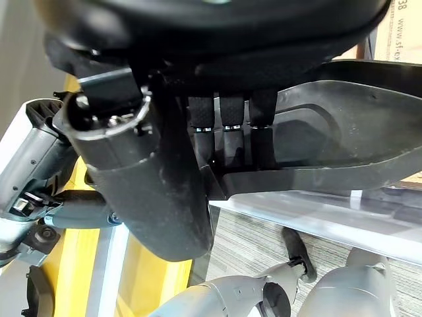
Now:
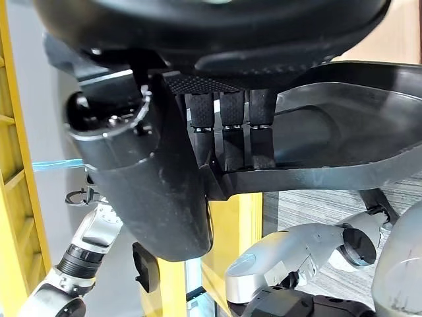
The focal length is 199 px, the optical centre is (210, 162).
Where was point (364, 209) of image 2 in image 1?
[287, 259]
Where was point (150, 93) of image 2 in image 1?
on the gripper
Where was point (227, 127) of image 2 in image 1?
moved
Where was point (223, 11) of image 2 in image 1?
on the gripper
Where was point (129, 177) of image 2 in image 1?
on the gripper
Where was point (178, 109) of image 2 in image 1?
on the gripper
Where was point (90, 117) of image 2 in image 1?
on the gripper
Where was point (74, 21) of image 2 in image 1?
on the gripper
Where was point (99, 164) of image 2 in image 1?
on the gripper
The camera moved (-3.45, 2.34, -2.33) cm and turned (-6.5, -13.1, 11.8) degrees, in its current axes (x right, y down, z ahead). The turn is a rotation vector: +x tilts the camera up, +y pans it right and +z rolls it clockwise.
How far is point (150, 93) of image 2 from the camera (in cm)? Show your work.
Match in image 1: it moves with the camera, so can't triangulate
Depth by eye ≈ 5.4 cm
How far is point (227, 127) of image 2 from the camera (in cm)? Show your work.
Match in image 1: it moved, so can't triangulate
Depth by eye ≈ 12.1 cm
